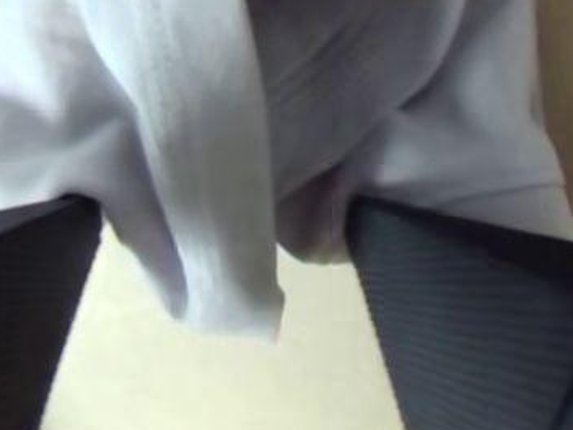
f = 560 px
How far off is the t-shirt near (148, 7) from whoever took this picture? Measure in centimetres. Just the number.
8.9
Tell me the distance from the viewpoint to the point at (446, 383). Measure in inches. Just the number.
3.5
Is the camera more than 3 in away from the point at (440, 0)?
yes
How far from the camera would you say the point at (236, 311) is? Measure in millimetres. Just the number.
124
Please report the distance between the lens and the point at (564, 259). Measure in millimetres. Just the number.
70
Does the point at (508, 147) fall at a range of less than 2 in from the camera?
no
